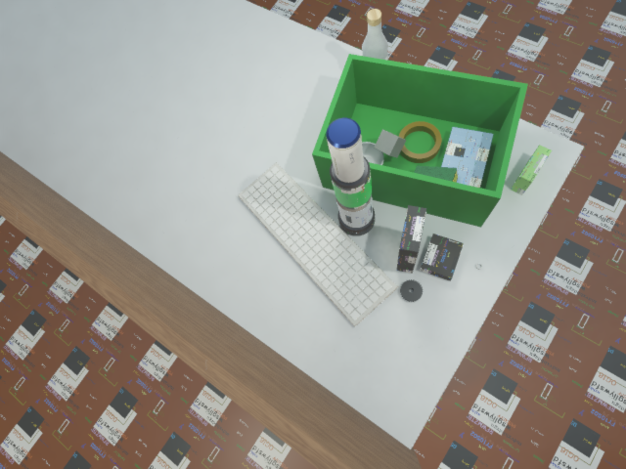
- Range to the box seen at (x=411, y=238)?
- About 31.3 in.
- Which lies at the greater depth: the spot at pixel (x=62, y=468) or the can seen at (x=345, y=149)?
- The spot at pixel (x=62, y=468).
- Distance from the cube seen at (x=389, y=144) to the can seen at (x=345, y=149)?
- About 13.7 in.
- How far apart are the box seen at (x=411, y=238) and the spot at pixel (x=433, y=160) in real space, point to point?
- About 12.4 in.
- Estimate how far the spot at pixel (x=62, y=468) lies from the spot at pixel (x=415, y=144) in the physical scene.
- About 76.4 in.
